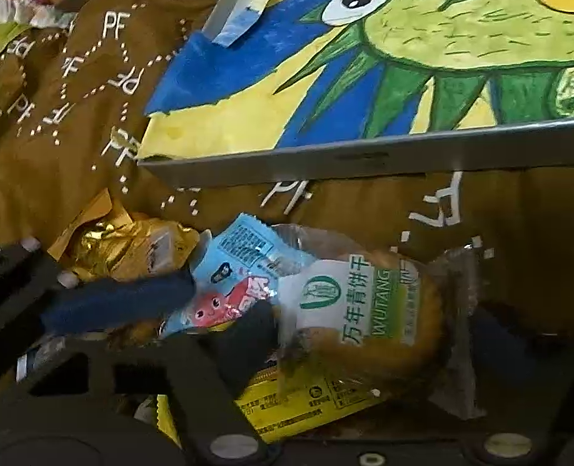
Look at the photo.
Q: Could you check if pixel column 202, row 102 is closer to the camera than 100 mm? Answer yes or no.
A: No.
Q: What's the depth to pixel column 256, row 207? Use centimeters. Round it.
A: Looks like 25 cm.
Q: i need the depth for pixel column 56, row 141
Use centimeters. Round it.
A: That's 37 cm.
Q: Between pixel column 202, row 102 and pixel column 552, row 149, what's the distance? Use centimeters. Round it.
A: 23 cm
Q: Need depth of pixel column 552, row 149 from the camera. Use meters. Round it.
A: Maybe 0.14 m.
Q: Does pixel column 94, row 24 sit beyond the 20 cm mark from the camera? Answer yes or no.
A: Yes.
